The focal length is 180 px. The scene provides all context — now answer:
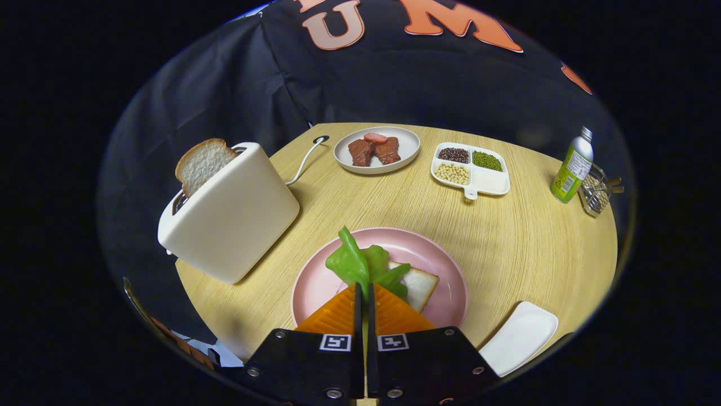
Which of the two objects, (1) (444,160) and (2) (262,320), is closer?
(2) (262,320)

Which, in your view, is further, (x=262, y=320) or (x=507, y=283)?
(x=262, y=320)

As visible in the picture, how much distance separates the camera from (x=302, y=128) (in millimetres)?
896

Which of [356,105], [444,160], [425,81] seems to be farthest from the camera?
[356,105]

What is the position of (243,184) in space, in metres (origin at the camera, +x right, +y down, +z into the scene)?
(-0.156, -0.038, 0.196)

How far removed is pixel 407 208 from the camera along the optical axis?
0.298 metres

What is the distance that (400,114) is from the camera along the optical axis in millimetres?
609

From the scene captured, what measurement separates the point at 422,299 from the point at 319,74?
1.010 metres

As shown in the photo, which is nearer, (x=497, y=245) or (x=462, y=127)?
(x=497, y=245)

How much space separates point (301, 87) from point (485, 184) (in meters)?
0.983

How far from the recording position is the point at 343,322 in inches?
3.29

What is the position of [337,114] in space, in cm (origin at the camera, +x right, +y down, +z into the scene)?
(-14.3, -55.9, 81.9)

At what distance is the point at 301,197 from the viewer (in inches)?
14.57

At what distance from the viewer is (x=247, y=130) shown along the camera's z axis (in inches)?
28.55

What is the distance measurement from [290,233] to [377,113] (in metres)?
0.654

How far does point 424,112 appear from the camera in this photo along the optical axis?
0.541 metres

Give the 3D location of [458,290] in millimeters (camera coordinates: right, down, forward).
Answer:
(103, 101, 170)

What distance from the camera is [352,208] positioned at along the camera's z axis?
12.64 inches

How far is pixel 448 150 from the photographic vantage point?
366mm

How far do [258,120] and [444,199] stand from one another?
95.8cm

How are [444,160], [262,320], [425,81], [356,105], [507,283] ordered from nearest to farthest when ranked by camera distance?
[507,283]
[262,320]
[444,160]
[425,81]
[356,105]

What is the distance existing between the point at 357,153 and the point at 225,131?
781mm

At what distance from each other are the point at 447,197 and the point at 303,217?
10.23 inches
